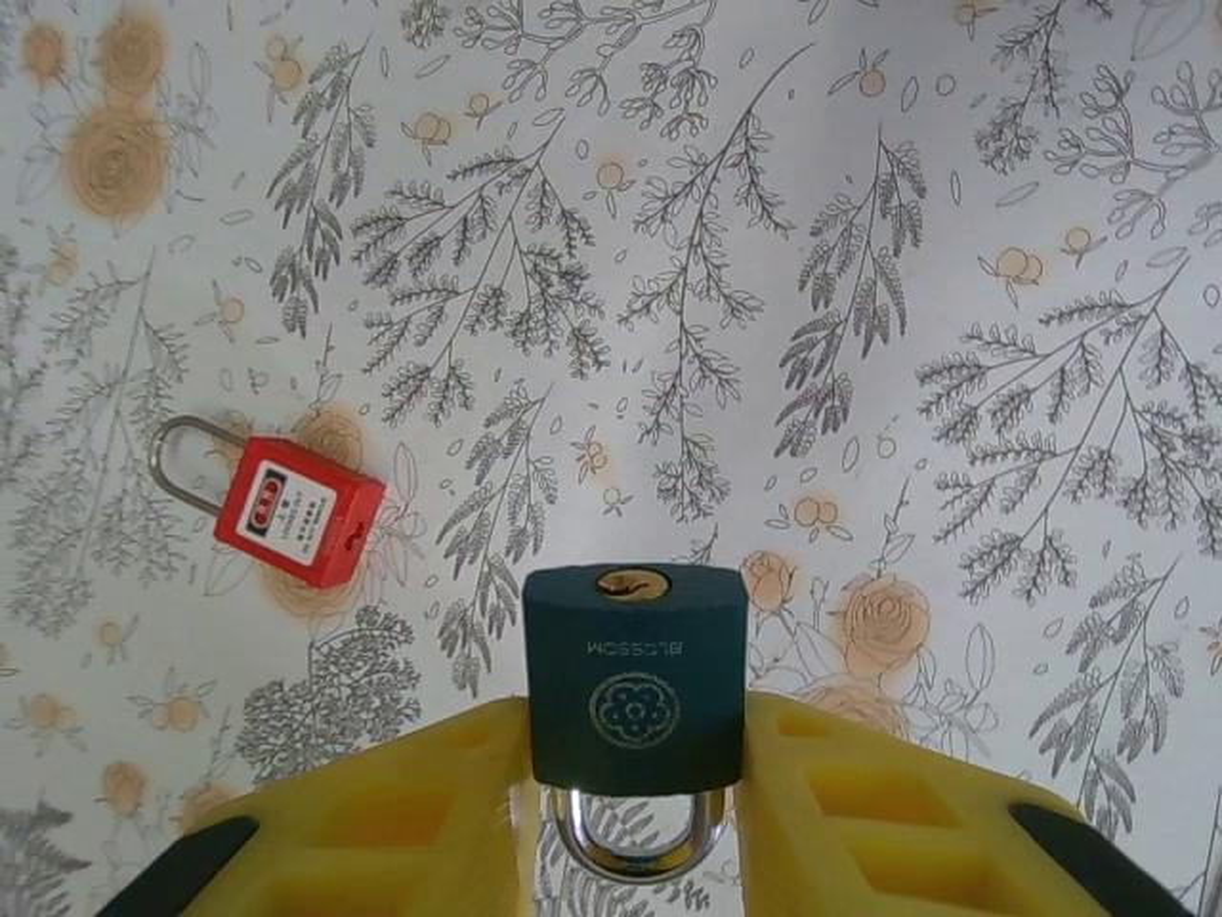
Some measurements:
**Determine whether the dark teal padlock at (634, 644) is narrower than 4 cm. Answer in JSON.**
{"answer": true}

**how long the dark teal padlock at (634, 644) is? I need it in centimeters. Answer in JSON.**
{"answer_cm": 4.0}

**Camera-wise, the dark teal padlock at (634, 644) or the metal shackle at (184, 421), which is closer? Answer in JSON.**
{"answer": "dark teal padlock"}

